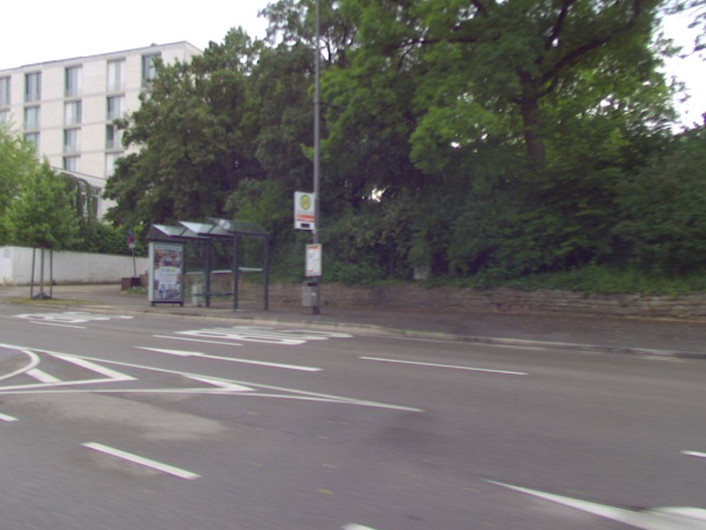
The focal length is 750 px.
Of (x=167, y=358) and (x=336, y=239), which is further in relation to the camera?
(x=336, y=239)

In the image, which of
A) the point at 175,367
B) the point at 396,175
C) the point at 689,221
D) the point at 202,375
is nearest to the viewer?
the point at 202,375

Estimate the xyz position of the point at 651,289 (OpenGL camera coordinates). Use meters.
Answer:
(7.77, -0.61, -20.22)

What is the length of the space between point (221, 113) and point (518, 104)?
15343 mm

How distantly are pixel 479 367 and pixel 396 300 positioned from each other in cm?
1435

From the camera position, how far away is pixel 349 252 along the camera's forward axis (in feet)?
90.3

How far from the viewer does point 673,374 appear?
421 inches

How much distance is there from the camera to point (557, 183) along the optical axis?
21928mm

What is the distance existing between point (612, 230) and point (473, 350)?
414 inches

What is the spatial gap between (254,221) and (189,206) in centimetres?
754

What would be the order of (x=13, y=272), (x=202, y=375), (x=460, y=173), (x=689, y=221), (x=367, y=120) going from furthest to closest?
(x=13, y=272) > (x=460, y=173) > (x=367, y=120) > (x=689, y=221) > (x=202, y=375)

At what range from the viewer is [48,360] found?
12.3 meters

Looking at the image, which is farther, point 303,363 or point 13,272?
point 13,272

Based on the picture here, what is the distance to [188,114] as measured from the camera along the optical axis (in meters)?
35.1

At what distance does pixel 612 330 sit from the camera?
16.2 metres

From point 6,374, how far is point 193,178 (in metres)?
25.4

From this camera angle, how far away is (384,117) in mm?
26883

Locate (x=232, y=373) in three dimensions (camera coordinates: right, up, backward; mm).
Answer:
(-1742, -1525, -10643)

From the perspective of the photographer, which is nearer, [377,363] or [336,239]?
[377,363]

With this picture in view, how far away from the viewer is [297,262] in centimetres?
2900

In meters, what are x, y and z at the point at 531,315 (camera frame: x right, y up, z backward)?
(4.88, -1.36, -21.12)

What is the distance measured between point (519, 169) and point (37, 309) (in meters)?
17.7

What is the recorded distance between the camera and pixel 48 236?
28650mm
